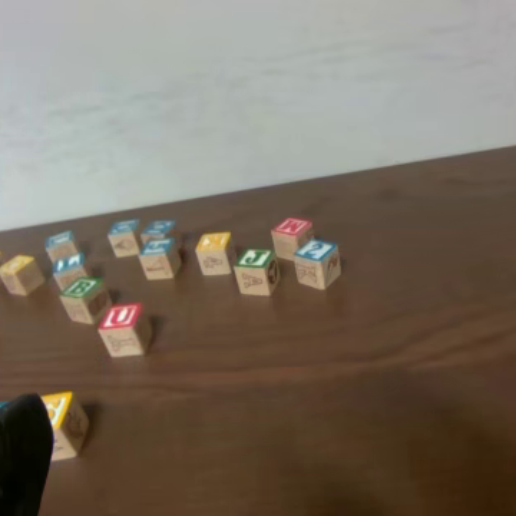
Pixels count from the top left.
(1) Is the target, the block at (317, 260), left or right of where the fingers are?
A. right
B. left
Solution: A.
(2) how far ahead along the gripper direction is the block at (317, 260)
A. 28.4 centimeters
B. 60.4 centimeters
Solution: A.
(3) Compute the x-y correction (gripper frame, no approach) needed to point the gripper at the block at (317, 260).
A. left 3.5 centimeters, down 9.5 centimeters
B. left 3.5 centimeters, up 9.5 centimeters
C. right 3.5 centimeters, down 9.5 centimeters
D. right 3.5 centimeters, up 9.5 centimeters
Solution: C.
